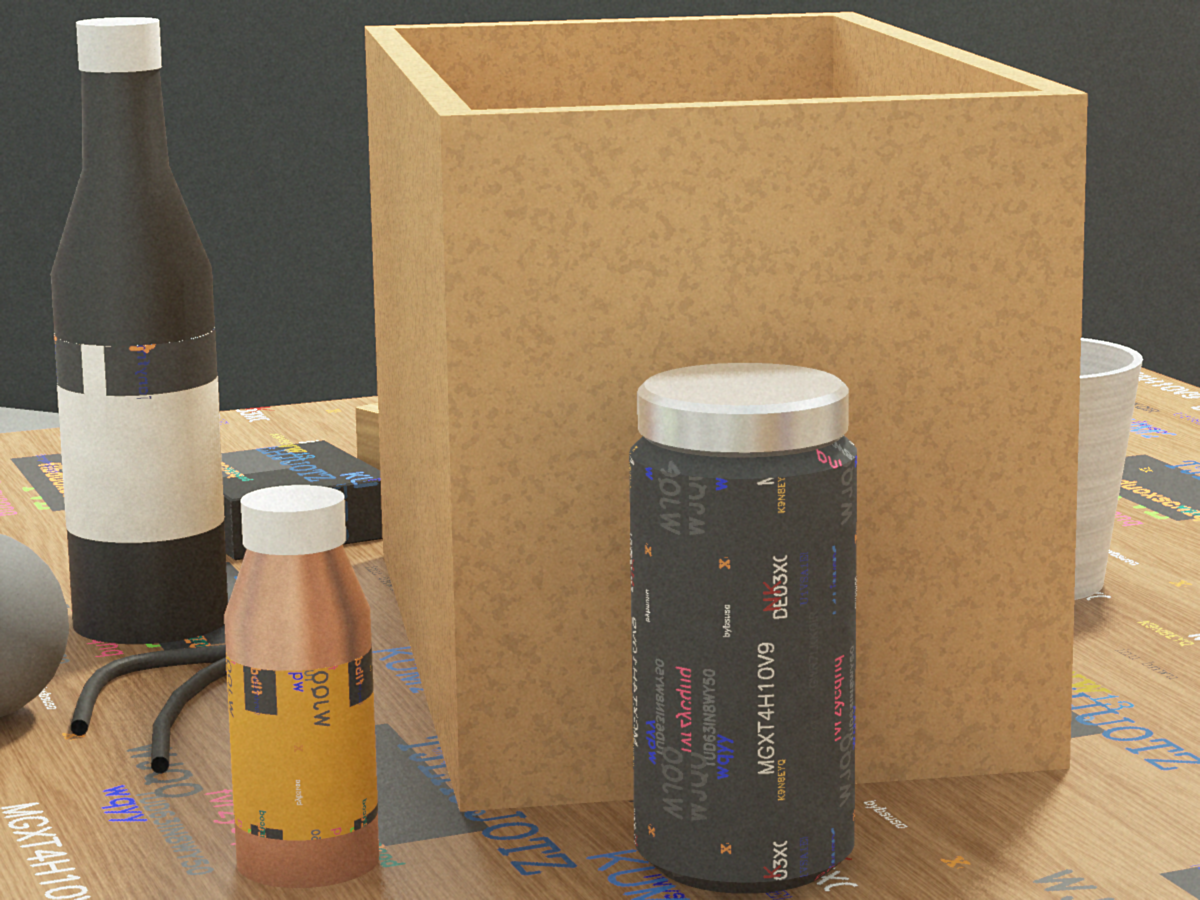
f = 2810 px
Is it more than 50 centimeters from the camera to the jar located at (743,625)?
A. No
B. Yes
Answer: B
Which object, the surface at (356,81) or the bottle located at (136,365), has more distance to the camera?
A. the bottle located at (136,365)
B. the surface at (356,81)
Answer: B
Which sits further from the lens, the surface at (1033,82) or the surface at (1165,307)?
A. the surface at (1033,82)
B. the surface at (1165,307)
Answer: B
What's the distance from my viewpoint to the surface at (998,454)?
A. 263.3 centimeters
B. 152.9 centimeters
C. 88.8 centimeters
D. 51.6 centimeters
Answer: C
Tell me the distance from the viewpoint to the surface at (589,796).
A. 89.4 centimeters
B. 22.1 centimeters
C. 35.2 centimeters
D. 56.1 centimeters
Answer: A
Can you tell if the surface at (963,691) is more than 200 centimeters away from the camera?
A. No
B. Yes
Answer: A
What distance separates the surface at (838,414) from the camera?
A. 280.1 centimeters
B. 149.5 centimeters
C. 79.8 centimeters
D. 524.6 centimeters
Answer: C
I'd like to know the distance between the bottle located at (136,365) and the jar located at (743,625).
A. 33.2 centimeters
B. 65.2 centimeters
Answer: A
